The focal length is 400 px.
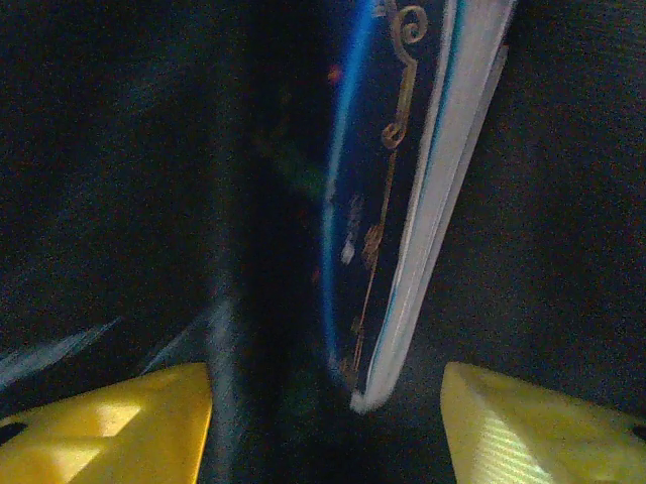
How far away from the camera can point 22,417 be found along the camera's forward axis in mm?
67

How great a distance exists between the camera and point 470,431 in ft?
0.253

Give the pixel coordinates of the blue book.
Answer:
[389,202]

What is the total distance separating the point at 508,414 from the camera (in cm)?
6.7

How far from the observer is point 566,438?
0.062 m

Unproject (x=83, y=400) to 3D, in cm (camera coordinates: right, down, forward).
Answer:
(-4.3, 2.9, 7.2)

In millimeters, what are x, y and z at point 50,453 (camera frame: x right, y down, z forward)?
(-41, 32, 59)

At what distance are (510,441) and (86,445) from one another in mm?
66

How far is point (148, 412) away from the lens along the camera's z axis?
68 mm

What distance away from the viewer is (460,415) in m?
0.082

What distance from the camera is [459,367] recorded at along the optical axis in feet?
0.283

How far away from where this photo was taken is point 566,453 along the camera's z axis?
0.189ft
